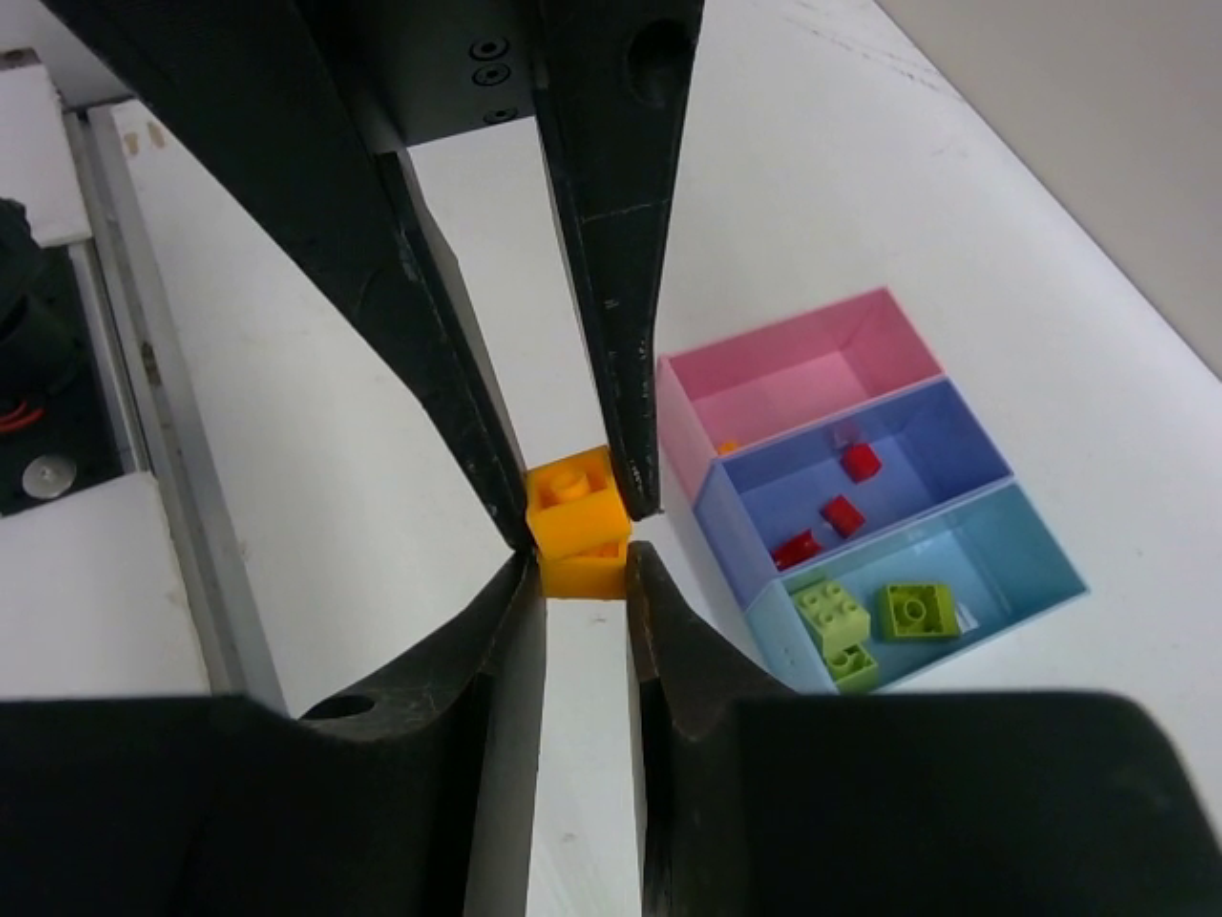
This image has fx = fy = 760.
direction to move the orange-yellow brick located at (575, 507) to reach the medium blue bin located at (766, 491), left or right: right
In terms of distance from the viewer, the medium blue bin located at (766, 491) is, compared with the orange-yellow brick located at (575, 507), farther.
